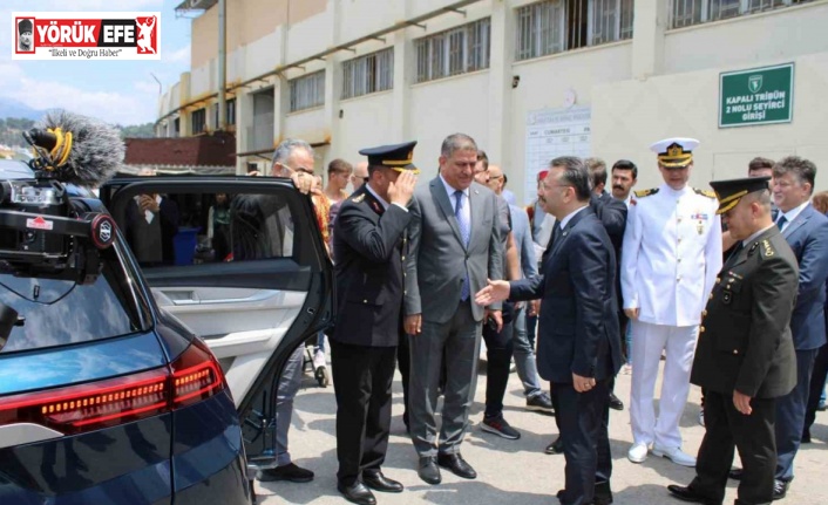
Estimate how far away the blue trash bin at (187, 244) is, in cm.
366.4
